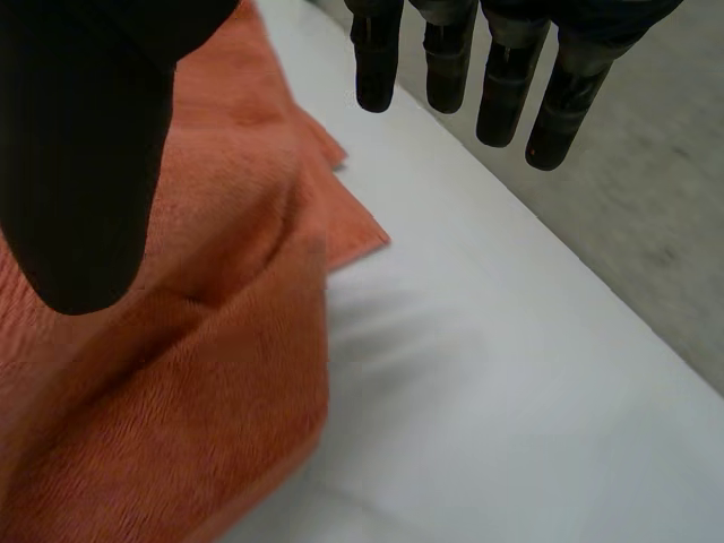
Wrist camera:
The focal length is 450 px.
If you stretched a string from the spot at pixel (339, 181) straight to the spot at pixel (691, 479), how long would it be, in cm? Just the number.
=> 37.3
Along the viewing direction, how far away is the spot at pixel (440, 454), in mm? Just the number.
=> 241
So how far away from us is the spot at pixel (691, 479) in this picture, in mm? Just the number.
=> 349
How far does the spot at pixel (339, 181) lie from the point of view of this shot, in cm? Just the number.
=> 39.3
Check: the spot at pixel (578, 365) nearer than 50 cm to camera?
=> yes
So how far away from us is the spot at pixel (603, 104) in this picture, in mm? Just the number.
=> 561
